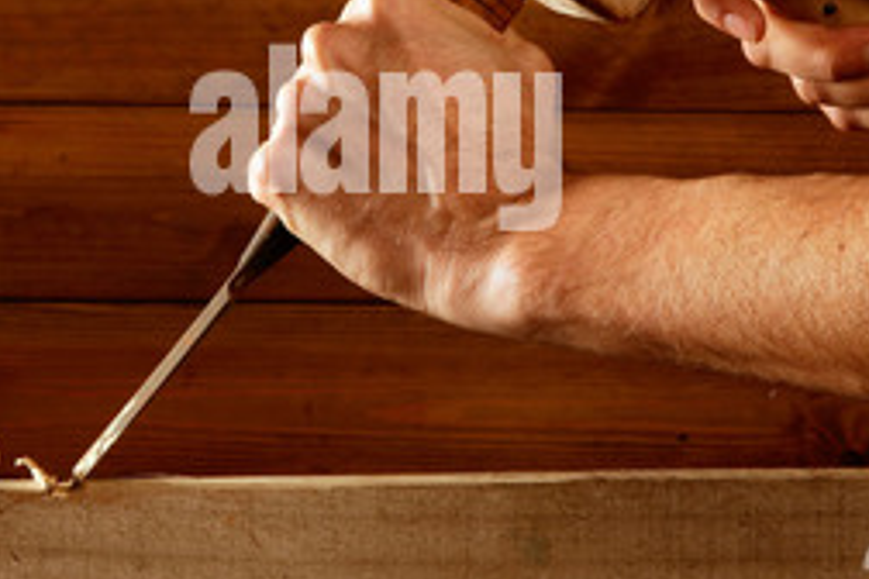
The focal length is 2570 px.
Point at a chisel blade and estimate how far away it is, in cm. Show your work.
Location: (194, 336)
Opposite edges: (70, 487), (281, 222)
Size in pixels = √((281 − 70)² + (487 − 222)²) = 339 px
Real size ≈ 11.9 cm
Distance from the camera = focal length × real size / size in pixels = 2570 × 11.9 / 339 = 90.2 cm
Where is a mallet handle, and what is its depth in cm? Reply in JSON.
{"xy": [853, 8], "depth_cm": 100.7}
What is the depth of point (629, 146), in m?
1.333
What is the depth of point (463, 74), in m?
0.871
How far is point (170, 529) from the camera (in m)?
0.836
